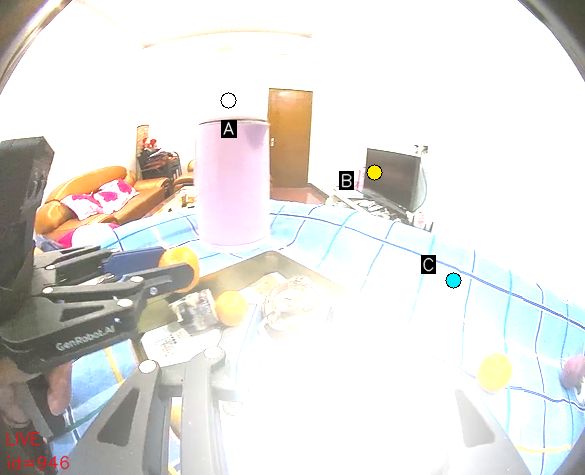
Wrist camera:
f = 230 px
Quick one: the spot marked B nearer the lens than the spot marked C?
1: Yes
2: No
2
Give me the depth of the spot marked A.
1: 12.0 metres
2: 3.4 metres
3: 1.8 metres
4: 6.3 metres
2
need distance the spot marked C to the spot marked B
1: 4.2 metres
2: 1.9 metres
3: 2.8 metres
2
